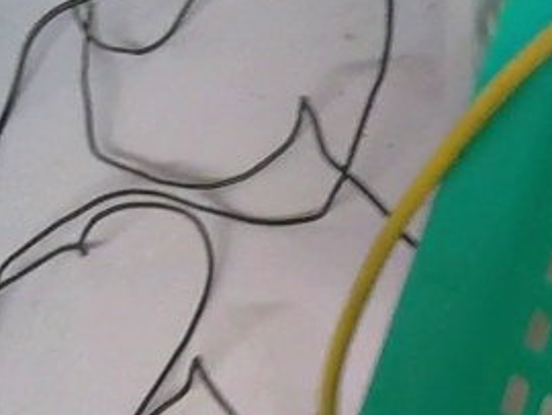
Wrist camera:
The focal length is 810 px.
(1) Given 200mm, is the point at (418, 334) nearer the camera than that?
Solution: Yes.
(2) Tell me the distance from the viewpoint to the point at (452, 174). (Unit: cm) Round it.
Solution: 11cm.
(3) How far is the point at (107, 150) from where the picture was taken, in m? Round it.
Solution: 0.29m.
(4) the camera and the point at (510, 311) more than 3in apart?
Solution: Yes.
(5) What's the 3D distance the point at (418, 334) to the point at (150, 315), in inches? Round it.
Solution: 6in.
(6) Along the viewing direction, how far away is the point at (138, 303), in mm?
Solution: 264mm.
